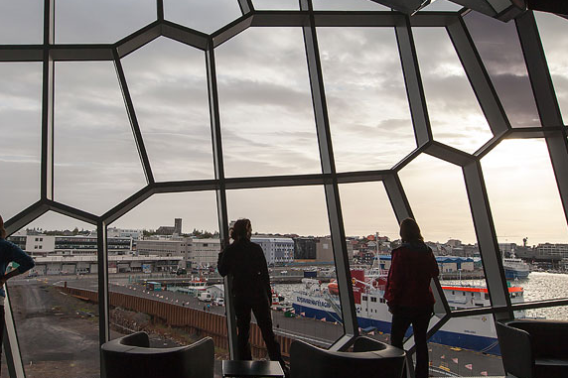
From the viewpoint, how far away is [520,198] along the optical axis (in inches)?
243

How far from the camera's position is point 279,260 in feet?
18.2

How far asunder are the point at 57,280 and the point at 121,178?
124 cm

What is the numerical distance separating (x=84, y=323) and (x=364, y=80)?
166 inches

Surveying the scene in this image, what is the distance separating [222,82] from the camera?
5.59 metres

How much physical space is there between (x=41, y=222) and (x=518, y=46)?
6130mm

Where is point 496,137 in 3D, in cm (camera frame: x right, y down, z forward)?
(257, -64, 618)

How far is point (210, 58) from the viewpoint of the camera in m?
5.58

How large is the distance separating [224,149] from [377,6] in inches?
102

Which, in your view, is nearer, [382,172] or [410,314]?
[410,314]

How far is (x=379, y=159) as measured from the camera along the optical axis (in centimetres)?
578

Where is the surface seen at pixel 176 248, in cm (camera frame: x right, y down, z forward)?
(-121, 66, 536)

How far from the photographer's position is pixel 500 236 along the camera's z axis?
6.01 metres

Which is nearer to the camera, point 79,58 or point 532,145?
point 79,58

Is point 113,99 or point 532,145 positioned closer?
point 113,99

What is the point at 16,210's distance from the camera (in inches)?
187

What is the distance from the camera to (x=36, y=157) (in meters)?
4.96

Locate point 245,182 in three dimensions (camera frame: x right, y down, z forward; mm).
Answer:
(-436, -82, 5362)

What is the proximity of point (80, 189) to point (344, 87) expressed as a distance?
3.24 metres

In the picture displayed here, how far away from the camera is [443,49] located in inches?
249

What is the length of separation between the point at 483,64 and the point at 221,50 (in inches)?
131
